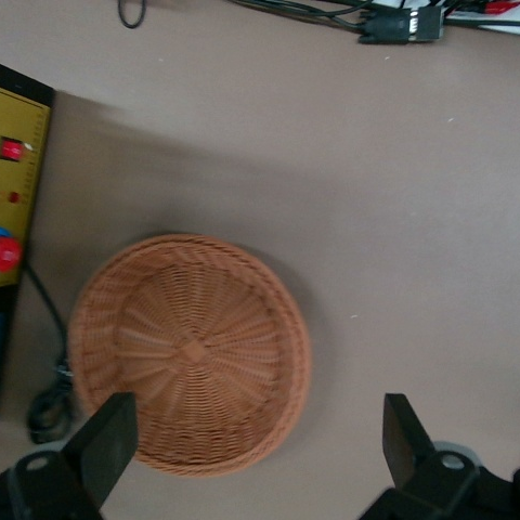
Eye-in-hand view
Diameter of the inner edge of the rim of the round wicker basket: 27 centimeters
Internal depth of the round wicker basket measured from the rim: 4 centimeters
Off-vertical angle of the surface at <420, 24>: 77°
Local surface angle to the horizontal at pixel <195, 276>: 2°
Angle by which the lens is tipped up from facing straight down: 13°
